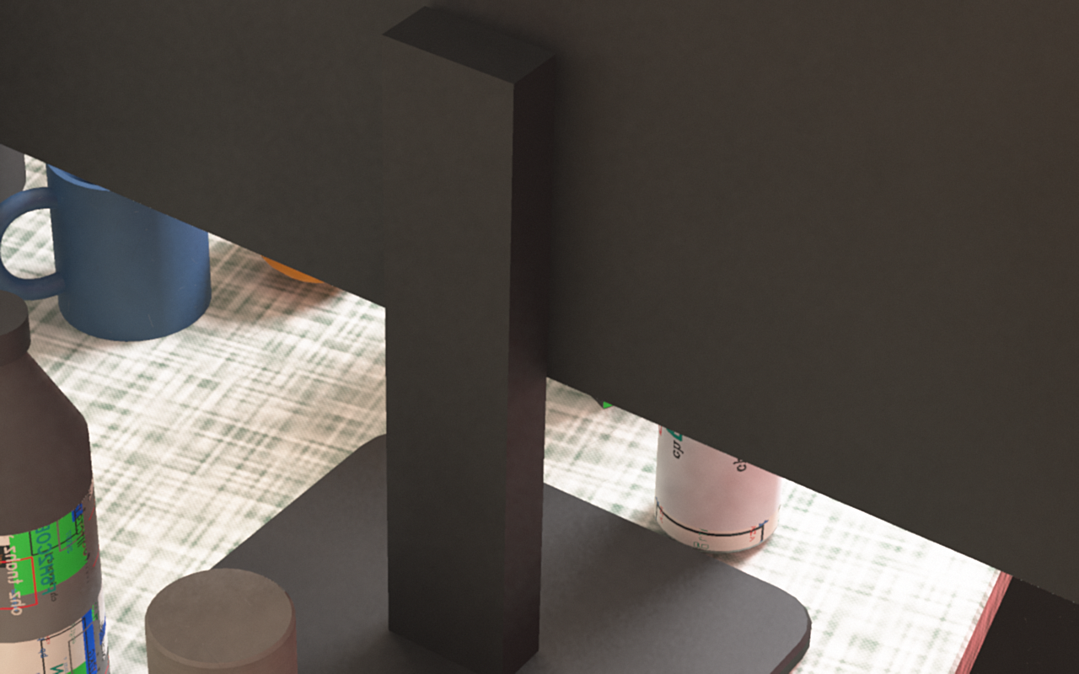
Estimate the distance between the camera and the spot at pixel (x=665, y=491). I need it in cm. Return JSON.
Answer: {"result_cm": 119.4}
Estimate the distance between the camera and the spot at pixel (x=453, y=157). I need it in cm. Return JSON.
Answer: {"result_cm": 99.4}
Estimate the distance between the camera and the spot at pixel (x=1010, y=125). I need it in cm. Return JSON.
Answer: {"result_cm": 88.6}
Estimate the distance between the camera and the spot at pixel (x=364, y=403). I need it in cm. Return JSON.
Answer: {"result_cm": 128.1}
